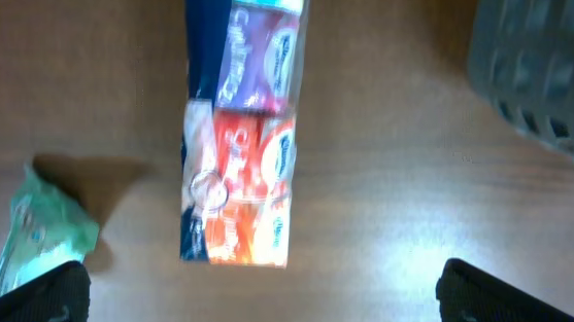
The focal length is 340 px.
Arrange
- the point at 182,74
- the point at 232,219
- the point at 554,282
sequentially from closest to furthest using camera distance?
1. the point at 232,219
2. the point at 182,74
3. the point at 554,282

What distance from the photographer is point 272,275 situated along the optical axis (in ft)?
0.98

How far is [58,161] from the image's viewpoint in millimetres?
244

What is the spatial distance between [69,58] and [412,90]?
0.25m

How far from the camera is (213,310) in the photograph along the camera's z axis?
0.31 metres

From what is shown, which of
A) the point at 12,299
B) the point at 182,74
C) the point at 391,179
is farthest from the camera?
the point at 391,179

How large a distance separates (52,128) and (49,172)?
3.6 cm

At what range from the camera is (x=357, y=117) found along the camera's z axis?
0.847 ft

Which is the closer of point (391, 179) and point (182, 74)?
point (182, 74)

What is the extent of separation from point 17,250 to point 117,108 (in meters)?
0.12

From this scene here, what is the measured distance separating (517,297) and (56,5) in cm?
27.6

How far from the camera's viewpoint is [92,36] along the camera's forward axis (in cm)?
21.9

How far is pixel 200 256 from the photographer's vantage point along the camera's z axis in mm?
217

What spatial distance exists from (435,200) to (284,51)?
0.632ft

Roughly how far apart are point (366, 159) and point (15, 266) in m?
0.26

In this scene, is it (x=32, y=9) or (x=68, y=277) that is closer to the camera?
(x=68, y=277)

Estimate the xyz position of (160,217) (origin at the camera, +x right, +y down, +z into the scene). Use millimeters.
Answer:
(-103, 46, 269)

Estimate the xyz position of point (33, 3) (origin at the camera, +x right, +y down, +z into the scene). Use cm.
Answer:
(-16.4, -10.2, 20.9)

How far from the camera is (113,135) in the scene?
0.797ft

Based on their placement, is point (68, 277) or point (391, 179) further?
point (391, 179)

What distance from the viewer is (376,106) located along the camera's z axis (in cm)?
25.7

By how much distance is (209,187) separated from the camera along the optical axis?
200 millimetres

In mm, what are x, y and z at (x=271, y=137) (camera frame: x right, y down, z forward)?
(-9, -14, 193)
